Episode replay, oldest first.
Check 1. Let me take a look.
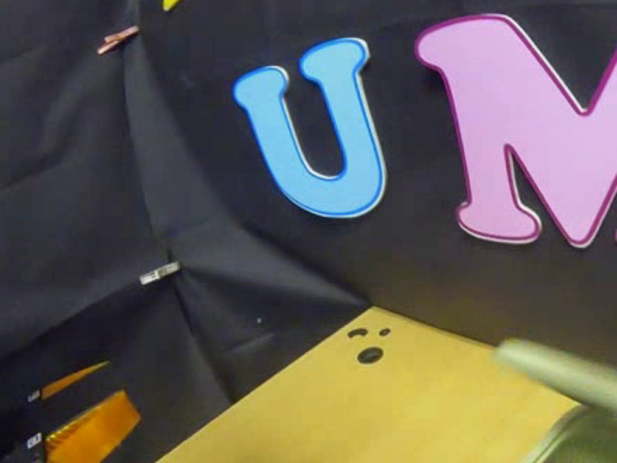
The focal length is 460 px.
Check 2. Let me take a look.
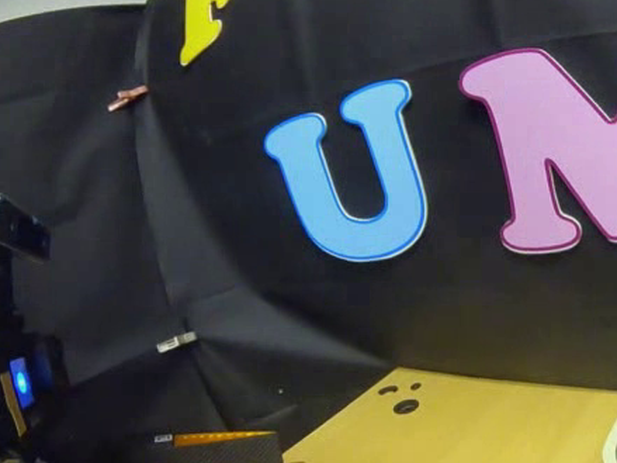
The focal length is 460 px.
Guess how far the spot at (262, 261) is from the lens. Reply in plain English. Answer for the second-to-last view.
About 1.086 metres from the camera.
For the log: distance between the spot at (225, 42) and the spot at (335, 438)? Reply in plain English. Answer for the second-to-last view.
Straight line: 0.746 metres.
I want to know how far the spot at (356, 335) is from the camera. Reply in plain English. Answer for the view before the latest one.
The depth is 0.940 metres.
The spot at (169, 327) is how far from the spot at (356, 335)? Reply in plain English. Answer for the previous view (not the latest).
0.517 metres or so.
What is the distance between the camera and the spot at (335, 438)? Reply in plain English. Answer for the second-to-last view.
It's 0.670 metres away.
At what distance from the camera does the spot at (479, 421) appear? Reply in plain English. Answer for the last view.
About 0.634 metres.
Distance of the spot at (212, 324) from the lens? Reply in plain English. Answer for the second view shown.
Estimated at 1.074 metres.
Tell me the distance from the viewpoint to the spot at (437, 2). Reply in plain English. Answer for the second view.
Close to 0.539 metres.
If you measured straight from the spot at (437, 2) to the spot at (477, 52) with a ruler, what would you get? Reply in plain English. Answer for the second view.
Just about 0.109 metres.
